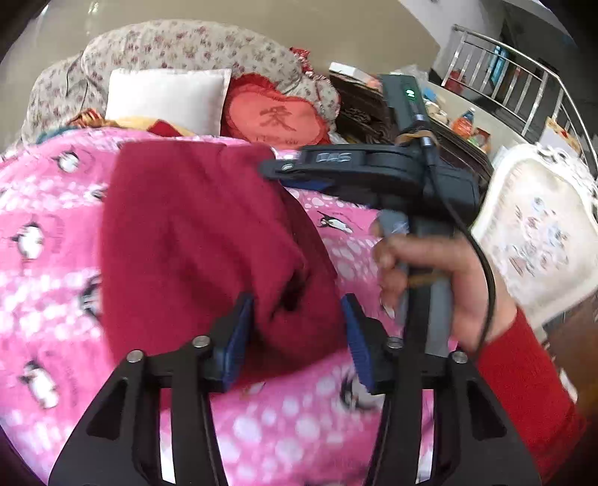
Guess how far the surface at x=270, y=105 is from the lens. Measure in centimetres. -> 69.5
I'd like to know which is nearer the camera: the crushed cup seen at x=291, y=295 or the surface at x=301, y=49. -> Crushed cup not visible
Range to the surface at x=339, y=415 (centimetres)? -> 15.4
